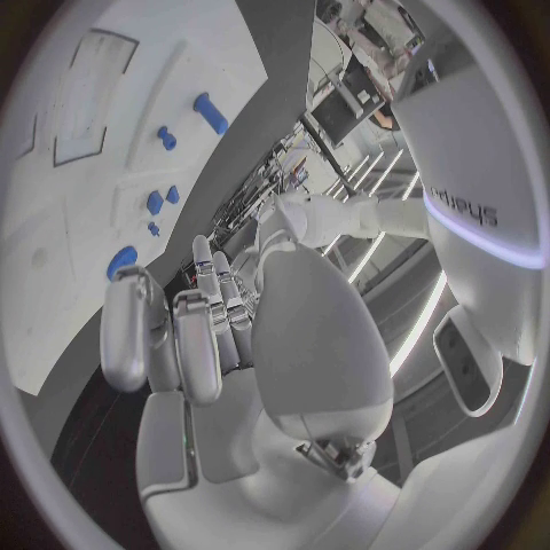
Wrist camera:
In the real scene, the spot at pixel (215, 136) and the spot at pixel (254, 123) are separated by 12.3 cm, point to point.
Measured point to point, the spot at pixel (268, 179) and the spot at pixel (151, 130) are 72.9 cm apart.
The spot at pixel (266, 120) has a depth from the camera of 30.5 cm.
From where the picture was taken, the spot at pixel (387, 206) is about 36.4 cm away.
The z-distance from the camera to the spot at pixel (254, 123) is 27.2 cm.
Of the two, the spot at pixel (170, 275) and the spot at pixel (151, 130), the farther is the spot at pixel (170, 275).
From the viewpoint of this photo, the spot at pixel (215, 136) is 20.2 cm away.
